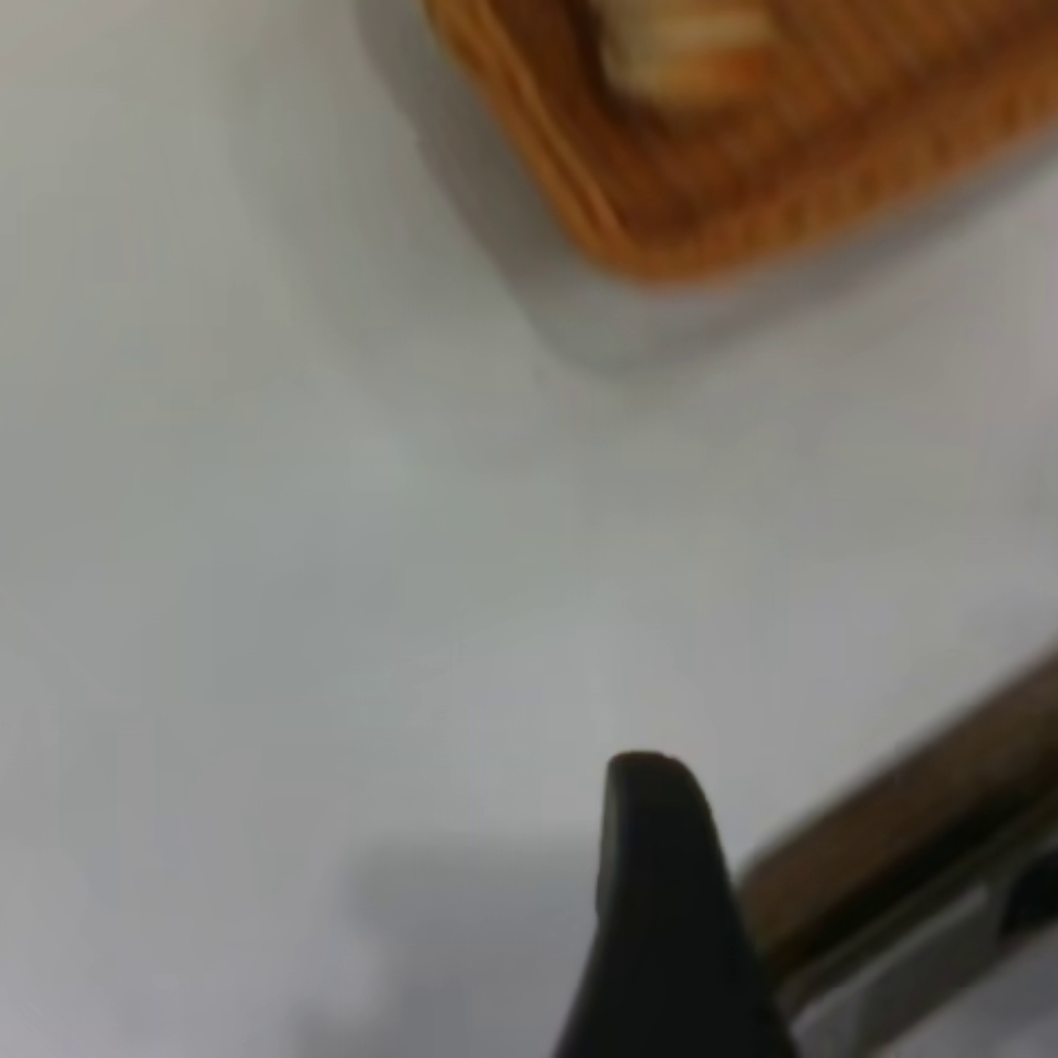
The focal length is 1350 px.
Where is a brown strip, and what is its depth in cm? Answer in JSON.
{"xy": [931, 816], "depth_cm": 130.8}
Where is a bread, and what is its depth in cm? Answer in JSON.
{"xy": [677, 42], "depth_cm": 44.5}
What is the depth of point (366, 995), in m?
0.448
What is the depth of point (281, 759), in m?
0.465
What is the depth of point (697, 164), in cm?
49.1
